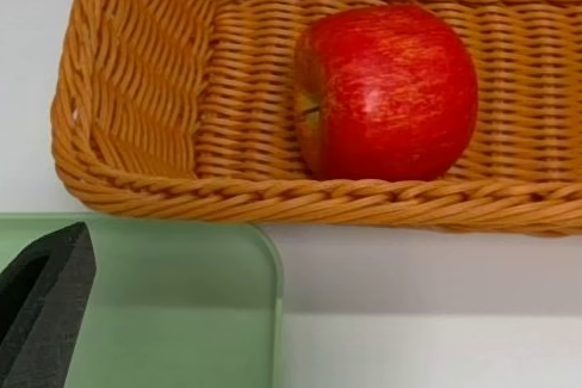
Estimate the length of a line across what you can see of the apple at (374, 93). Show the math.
Real span ≈ 7.6 cm
Edges: (293, 93), (477, 93)
Span in pixels = 477 - 293 = 184 px
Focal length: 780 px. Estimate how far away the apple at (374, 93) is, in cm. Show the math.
Distance = focal length × real span / span in pixels = 780 × 7.6 / 184 = 32.2 cm
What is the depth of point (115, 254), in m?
0.37
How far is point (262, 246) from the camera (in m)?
0.37
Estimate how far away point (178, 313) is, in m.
0.36
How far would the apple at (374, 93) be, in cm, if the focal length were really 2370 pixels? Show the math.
Distance = focal length × real span / span in pixels = 2370 × 7.6 / 184 = 97.9 cm
